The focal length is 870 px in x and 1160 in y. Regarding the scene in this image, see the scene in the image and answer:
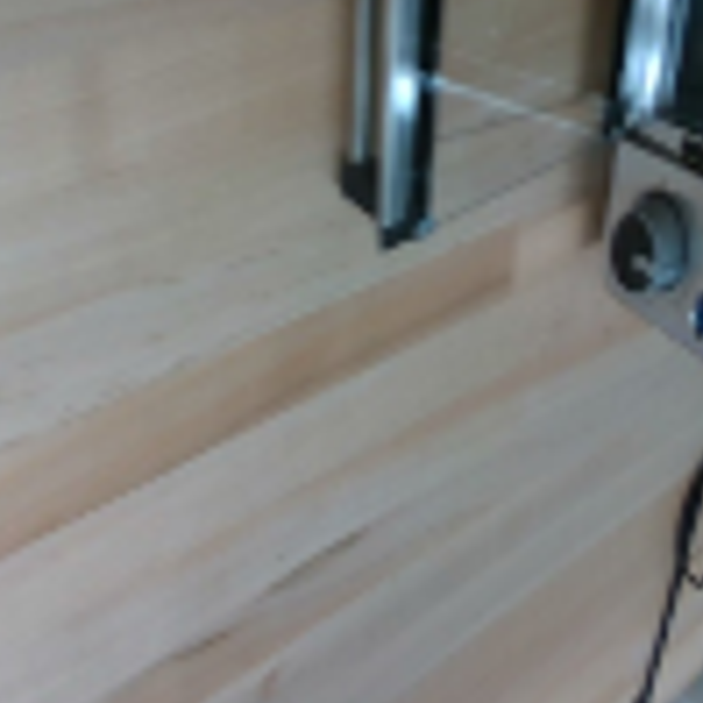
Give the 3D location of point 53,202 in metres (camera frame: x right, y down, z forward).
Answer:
(-0.108, -0.040, 0.316)

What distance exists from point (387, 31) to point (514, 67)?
4.17 inches

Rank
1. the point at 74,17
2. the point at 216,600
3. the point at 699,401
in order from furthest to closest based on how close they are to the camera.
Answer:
the point at 699,401 > the point at 216,600 > the point at 74,17

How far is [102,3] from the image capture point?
306 mm

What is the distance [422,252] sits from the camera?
439 mm

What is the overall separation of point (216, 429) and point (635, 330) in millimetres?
315

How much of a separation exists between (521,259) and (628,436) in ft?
0.593

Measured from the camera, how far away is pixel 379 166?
0.369 meters

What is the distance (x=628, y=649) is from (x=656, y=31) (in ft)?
1.300

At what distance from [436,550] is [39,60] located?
1.038 feet

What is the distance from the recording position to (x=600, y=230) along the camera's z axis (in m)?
0.526

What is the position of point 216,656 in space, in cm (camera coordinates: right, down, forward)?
(-6.7, 11.3, 43.4)

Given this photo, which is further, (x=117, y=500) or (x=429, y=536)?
(x=429, y=536)

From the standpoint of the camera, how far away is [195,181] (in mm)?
348

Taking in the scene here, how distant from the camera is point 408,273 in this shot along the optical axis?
437mm

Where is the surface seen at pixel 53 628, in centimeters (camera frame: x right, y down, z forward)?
(-12.6, 8.8, 37.1)

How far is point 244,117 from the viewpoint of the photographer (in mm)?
353

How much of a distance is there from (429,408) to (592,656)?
0.950ft

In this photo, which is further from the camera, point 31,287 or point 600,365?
point 600,365

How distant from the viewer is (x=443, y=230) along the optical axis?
1.458 ft

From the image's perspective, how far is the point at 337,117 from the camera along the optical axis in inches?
14.99

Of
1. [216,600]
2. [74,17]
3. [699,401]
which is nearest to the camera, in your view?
[74,17]

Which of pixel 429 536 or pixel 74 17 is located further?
pixel 429 536
